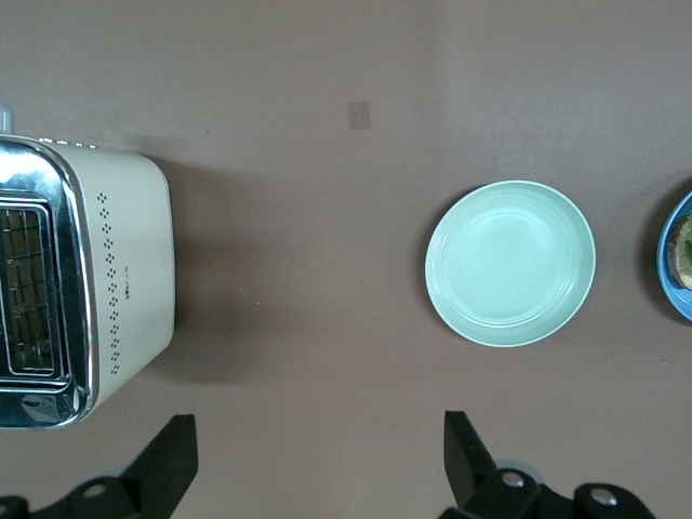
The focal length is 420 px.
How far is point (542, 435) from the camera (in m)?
0.550
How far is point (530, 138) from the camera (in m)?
0.481
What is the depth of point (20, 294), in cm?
35.7
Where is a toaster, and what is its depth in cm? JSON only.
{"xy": [76, 281], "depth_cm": 33.3}
